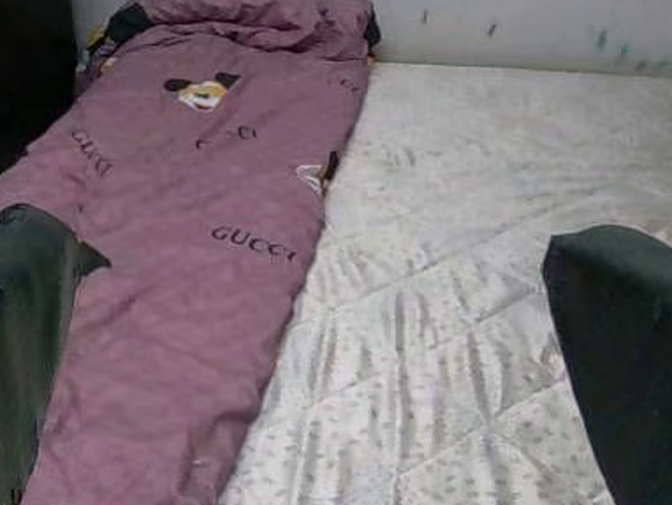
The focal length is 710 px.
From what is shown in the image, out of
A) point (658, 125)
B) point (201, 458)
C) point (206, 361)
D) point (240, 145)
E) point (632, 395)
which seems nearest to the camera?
point (632, 395)

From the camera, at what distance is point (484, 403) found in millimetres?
633

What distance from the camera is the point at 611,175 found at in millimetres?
983

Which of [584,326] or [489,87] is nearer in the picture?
[584,326]

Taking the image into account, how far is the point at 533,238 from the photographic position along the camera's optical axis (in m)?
0.850

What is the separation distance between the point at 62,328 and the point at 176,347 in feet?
1.828

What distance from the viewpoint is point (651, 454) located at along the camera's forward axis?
0.083 meters

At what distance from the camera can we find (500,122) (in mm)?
1116

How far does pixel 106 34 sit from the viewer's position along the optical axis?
1.267 meters

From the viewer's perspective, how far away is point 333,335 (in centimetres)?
69.5

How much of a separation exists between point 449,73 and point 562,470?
2.794ft

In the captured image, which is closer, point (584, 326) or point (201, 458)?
point (584, 326)

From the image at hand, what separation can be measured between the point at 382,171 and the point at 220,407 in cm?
48.1

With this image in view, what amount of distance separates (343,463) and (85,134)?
2.022ft

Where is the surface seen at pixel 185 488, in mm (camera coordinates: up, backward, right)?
(-168, -511, -108)

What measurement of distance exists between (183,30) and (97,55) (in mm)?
176

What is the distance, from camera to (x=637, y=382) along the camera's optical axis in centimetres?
8.5

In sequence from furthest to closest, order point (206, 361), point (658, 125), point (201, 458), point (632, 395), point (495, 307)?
point (658, 125) > point (495, 307) > point (206, 361) > point (201, 458) > point (632, 395)

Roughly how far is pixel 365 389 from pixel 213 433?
0.147 meters

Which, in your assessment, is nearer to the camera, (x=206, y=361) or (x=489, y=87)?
(x=206, y=361)

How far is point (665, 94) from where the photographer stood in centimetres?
123.5

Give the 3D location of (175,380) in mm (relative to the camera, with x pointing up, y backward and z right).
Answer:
(-109, -601, -137)

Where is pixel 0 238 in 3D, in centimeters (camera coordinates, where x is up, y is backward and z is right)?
(0.2, -8.0, -3.9)
